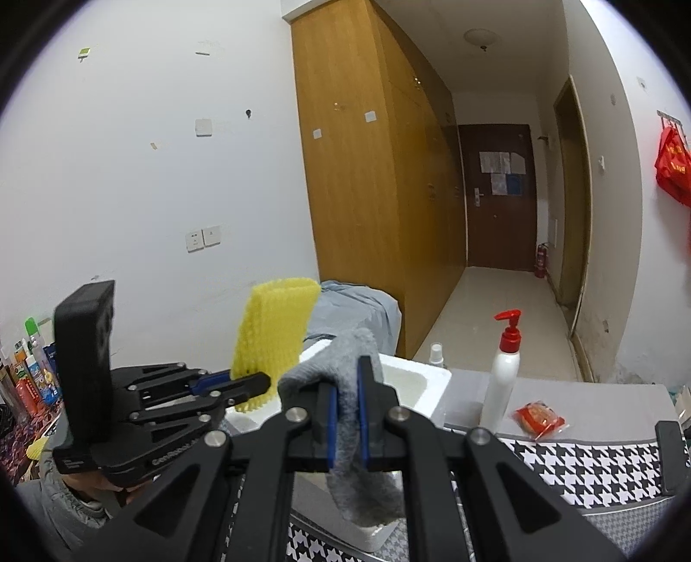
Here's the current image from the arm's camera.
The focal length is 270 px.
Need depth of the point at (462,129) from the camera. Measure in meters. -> 2.876
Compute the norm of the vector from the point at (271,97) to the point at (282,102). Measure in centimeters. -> 8.8
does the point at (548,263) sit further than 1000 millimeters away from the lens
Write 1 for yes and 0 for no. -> 1
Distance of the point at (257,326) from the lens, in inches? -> 6.7
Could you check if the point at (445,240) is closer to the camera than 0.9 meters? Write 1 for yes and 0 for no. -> 0
